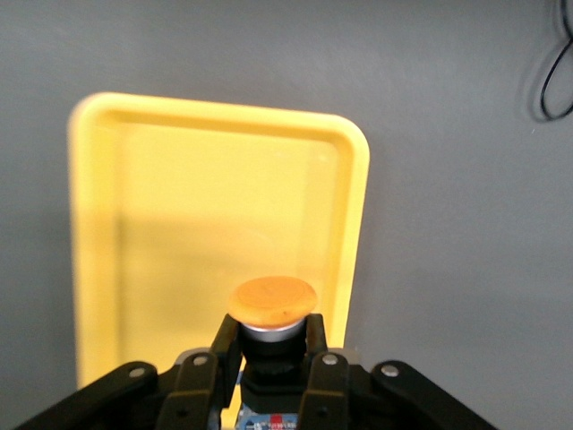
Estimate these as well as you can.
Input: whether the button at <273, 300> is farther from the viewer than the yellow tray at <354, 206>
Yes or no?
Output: No.
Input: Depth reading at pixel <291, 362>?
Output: About 0.145 metres.
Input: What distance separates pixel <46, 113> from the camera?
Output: About 0.331 metres.
